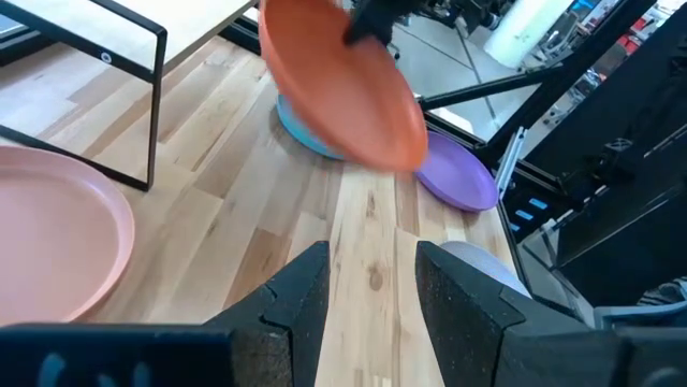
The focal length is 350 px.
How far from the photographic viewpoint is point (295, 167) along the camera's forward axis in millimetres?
488

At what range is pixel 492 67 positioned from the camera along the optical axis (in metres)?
4.249

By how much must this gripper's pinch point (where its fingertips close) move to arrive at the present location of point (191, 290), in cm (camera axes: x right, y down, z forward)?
(-14.9, 6.6, 20.2)

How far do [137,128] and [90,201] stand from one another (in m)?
0.122

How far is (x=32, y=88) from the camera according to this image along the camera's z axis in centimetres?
37.9

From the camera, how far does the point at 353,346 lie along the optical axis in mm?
346

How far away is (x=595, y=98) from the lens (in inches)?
57.12

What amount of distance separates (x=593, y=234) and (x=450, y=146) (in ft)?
5.952

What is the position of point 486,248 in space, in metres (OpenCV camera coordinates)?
(0.228, 0.084, 0.561)

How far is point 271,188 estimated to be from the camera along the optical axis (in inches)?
17.30

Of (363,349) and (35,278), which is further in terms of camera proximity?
(363,349)

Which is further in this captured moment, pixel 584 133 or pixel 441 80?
pixel 441 80

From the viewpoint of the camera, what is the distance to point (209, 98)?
504 millimetres

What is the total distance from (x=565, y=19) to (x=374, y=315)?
15.459 feet

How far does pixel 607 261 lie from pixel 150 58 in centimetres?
237.0

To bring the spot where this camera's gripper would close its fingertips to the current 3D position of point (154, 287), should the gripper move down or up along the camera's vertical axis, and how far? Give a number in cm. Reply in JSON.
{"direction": "down", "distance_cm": 6.0}

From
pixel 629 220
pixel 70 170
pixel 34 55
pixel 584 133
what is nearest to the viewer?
pixel 70 170

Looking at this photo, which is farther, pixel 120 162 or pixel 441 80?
pixel 441 80

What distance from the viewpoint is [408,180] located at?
1.951 feet

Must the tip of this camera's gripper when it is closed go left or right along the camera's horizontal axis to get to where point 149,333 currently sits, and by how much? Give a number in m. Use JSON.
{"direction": "left", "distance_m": 0.031}

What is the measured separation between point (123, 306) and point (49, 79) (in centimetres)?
30.3

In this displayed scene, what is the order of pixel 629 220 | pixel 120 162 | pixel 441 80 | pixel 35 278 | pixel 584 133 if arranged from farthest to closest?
pixel 441 80, pixel 629 220, pixel 584 133, pixel 120 162, pixel 35 278

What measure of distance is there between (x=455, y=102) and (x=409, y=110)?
0.399 meters

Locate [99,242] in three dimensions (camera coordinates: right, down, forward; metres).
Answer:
(-0.215, 0.040, 0.301)

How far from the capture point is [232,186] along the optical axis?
0.414 meters

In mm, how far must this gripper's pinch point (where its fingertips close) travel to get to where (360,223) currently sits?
360

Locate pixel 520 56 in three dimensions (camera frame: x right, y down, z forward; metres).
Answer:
(2.112, -1.695, 4.176)
